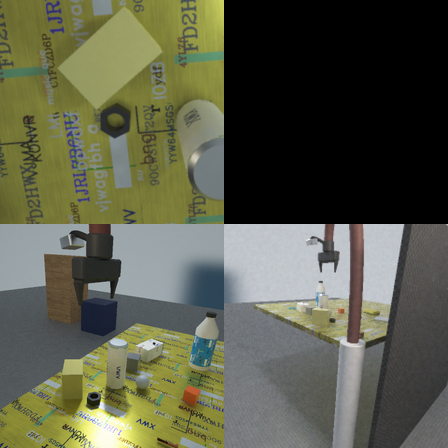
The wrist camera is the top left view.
The can near <214, 152> and the nut near <112, 128> differ in depth, and the closer of them is the can.
The distance between the camera and the block near <110, 58> comes out to 28.1 cm.
From the can near <214, 152> to the block near <110, 58> it is 12.0 cm.
The distance between the lens and the spot at pixel <162, 219> is 39.8 cm.
